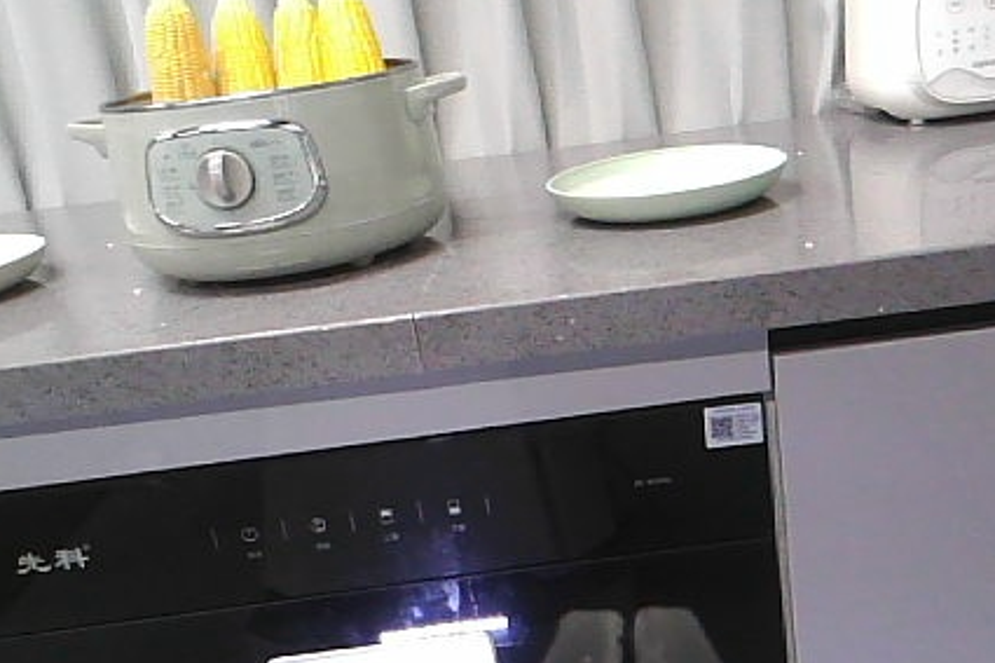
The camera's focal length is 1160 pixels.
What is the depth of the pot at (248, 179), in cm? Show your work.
Physical size ~ 23.4 cm
Edges: (117, 197), (438, 154)
Size in pixels = sqrt((438 - 117)**2 + (197 - 154)**2) = 324 px
Distance = focal length * physical size / size in pixels = 1160 * 23.4 / 324 = 83.8 cm
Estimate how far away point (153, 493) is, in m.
0.796
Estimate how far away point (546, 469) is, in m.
0.803
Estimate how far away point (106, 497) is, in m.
0.796
